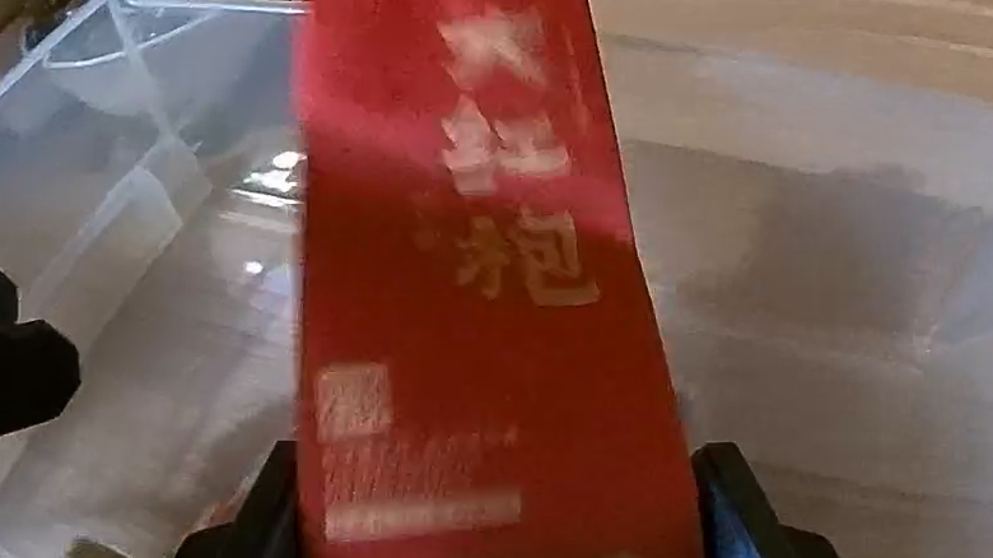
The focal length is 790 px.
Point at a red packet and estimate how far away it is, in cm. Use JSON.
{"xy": [502, 534], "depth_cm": 9.9}
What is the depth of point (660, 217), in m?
0.199
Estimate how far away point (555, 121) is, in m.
0.122
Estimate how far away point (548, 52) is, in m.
0.125
